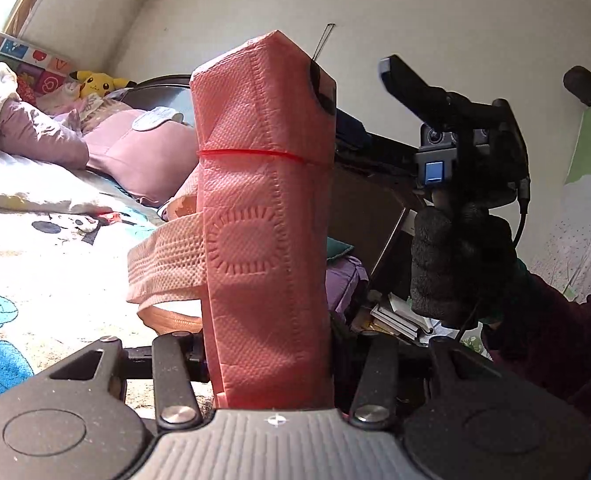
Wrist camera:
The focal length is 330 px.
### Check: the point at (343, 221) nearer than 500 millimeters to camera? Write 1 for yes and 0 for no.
0

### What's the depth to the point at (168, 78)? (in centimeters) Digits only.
150.5

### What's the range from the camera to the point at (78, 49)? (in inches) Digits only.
57.1

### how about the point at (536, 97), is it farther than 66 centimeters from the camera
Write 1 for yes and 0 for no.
1

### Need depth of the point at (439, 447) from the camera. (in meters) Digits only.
0.045

